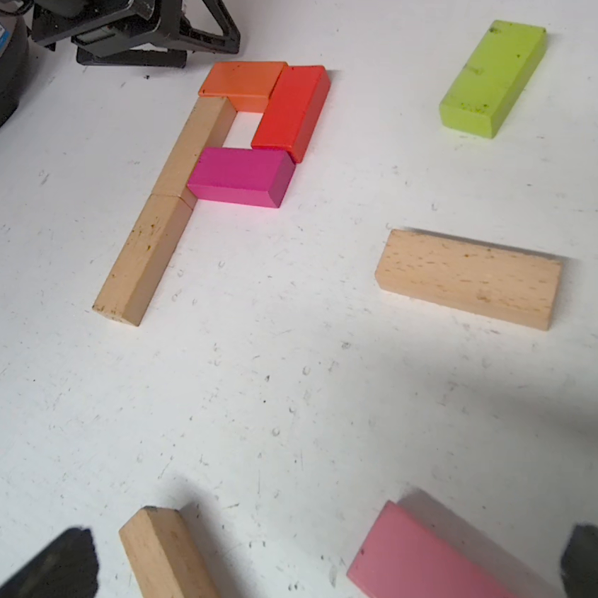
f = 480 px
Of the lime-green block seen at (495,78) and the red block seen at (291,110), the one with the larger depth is the red block.
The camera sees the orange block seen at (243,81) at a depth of 31.5 cm.
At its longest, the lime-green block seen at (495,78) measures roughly 6.4 cm.
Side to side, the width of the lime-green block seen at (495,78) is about 3.2 cm.
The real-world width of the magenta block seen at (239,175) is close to 3.1 cm.
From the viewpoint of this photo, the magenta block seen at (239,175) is 27.7 cm away.
